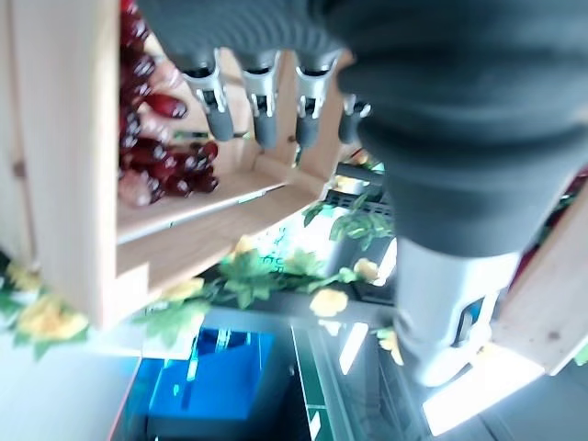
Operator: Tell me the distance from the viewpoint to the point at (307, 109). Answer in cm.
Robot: 18.6 cm
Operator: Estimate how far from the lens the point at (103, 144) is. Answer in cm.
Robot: 12.7 cm
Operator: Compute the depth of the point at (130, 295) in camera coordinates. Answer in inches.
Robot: 7.7 in
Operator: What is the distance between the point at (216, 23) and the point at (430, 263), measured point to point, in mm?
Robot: 97 mm
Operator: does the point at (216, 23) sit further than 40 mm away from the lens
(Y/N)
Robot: Y
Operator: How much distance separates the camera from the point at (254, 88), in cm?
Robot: 17.3 cm
